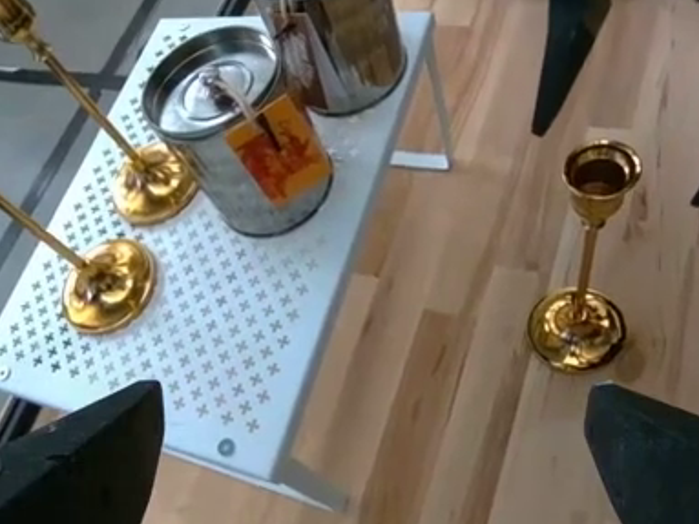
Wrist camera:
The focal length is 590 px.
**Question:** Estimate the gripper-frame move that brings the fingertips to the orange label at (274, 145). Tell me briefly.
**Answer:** It's 1.3 in left, 1.4 in up and 7.8 in forward.

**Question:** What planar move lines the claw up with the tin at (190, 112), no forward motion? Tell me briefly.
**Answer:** 3.0 in left and 2.0 in up should do it.

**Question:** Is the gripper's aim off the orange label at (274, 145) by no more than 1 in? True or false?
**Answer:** false

